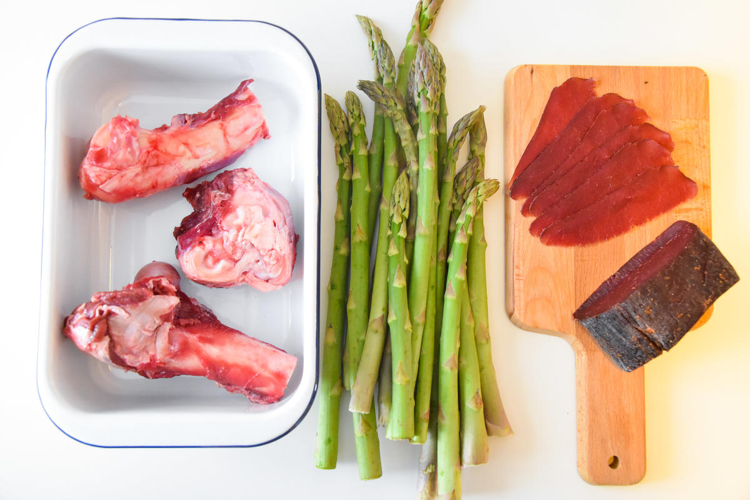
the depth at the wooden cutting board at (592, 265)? 42.3cm.
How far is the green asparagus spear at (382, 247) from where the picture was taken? 41.0cm.
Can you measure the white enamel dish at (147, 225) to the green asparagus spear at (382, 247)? 16.2cm.
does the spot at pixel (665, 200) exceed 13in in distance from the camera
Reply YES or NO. YES.
